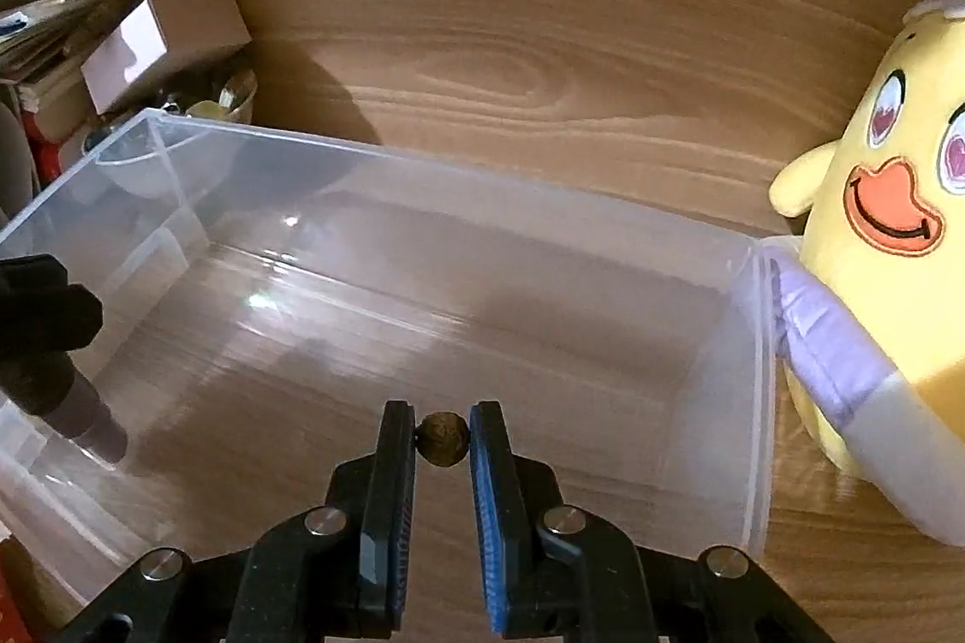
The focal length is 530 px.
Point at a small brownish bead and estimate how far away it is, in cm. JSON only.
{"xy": [443, 438], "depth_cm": 12.0}
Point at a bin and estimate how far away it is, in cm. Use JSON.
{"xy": [360, 150], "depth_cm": 17.4}
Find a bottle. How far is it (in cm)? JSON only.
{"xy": [81, 415], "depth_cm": 13.8}
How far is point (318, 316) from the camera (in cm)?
22.4
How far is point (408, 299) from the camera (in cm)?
22.2
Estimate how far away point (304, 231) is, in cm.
22.0
